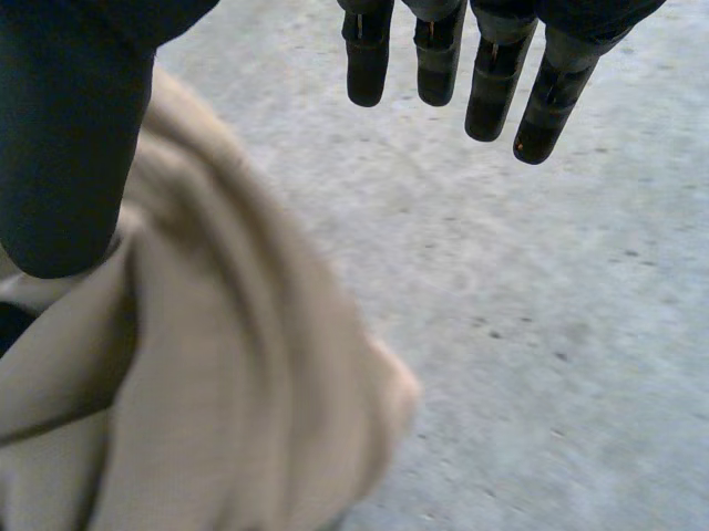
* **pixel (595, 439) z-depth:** 45.7cm.
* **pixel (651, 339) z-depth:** 46.8cm.
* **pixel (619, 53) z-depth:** 55.5cm.
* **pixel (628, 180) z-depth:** 51.4cm.
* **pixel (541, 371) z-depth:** 48.6cm.
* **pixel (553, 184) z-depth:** 53.4cm.
